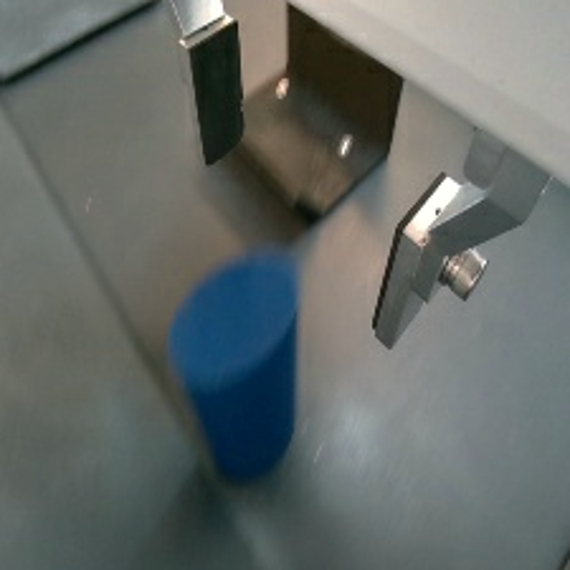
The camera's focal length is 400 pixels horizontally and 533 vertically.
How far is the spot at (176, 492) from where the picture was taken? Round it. Depth: 19 cm.
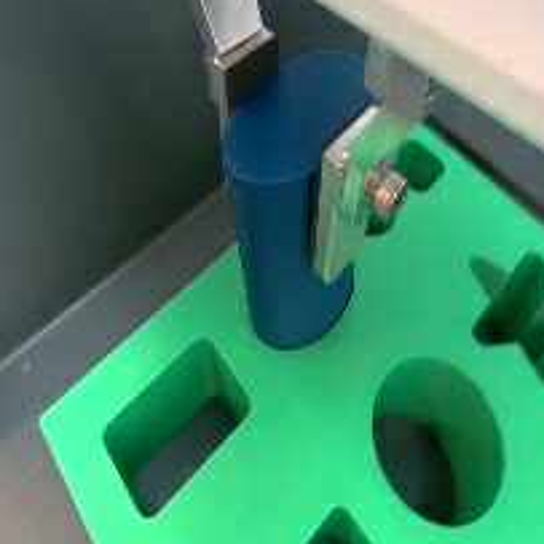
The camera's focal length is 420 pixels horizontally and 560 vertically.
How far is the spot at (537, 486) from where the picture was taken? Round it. Depth: 16 cm.
